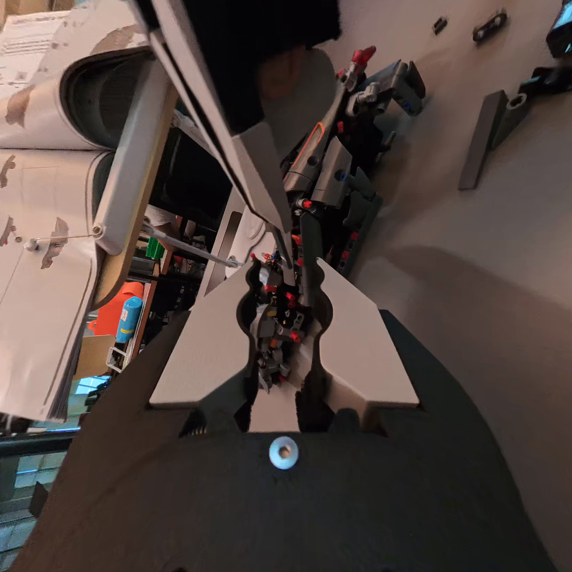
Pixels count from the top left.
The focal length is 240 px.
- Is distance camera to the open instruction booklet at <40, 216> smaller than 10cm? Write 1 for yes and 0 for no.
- 0
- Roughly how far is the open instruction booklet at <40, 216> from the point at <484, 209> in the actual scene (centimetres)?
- Roughly 36.8cm
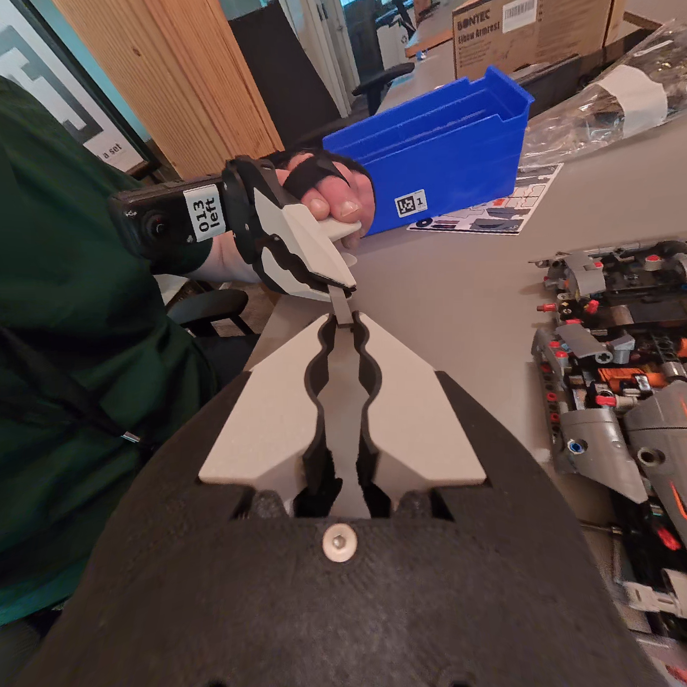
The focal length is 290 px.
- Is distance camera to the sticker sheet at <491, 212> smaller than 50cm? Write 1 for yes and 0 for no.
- 1
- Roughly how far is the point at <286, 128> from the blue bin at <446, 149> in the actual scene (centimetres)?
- Roughly 85.6cm
